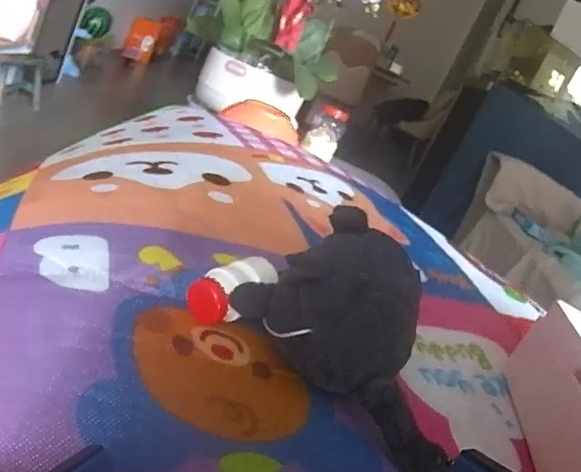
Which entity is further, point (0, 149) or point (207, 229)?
point (0, 149)

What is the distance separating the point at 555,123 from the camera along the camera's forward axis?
2058mm

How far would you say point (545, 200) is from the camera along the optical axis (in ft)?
6.357

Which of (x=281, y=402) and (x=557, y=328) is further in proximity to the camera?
(x=557, y=328)

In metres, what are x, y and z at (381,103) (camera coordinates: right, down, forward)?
(0.727, -1.076, 4.147)

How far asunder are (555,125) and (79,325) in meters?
2.290

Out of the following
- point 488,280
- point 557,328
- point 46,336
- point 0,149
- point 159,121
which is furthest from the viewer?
point 0,149

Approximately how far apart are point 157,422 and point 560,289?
1.394m

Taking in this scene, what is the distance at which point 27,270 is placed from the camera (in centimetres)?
21.3

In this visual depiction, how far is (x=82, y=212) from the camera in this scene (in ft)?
0.925

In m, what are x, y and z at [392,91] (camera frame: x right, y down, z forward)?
(0.831, -1.211, 4.218)

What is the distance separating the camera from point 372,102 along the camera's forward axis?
4247 millimetres

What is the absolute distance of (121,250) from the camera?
0.836 feet

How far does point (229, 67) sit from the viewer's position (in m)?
1.155

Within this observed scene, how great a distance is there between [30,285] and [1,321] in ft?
0.094

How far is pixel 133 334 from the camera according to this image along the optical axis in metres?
0.206

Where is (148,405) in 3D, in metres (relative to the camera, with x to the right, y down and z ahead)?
(-0.050, 0.059, 0.175)

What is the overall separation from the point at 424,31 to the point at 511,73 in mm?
3189

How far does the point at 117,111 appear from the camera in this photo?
2.485 meters

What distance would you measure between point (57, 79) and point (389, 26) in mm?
3702

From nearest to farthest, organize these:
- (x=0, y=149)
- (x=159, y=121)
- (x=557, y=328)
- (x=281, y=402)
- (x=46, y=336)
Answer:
1. (x=46, y=336)
2. (x=281, y=402)
3. (x=557, y=328)
4. (x=159, y=121)
5. (x=0, y=149)

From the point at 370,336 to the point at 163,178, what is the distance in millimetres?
208

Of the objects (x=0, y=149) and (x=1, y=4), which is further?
(x=1, y=4)
